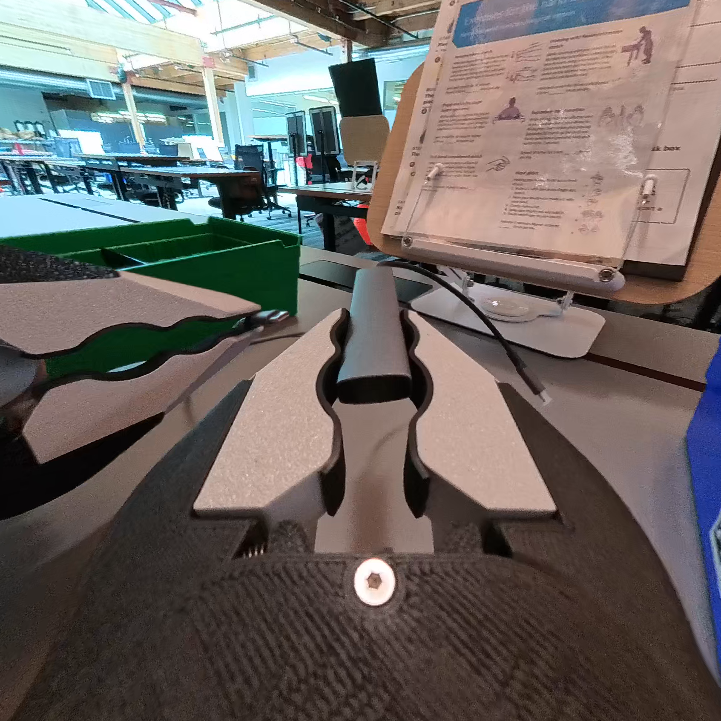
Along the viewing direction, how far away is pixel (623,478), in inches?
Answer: Roughly 9.0 in from the viewpoint.
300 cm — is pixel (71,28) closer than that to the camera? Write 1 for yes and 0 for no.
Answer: 0
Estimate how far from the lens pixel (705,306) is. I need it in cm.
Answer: The camera is 140.2 cm from pixel (705,306).
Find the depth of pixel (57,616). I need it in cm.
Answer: Looks like 16.8 cm.
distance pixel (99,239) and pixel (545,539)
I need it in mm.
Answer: Estimated: 544 mm.
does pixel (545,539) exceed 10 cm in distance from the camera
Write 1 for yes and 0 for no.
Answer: 0
